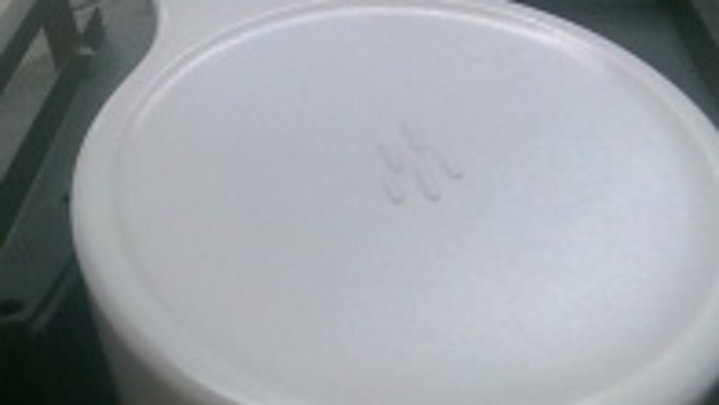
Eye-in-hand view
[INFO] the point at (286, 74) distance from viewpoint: 0.09 meters
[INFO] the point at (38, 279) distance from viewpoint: 0.08 meters
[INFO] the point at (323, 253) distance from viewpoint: 0.07 meters
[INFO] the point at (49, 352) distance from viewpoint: 0.07 meters
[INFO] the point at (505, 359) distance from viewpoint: 0.06 meters
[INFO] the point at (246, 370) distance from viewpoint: 0.06 meters
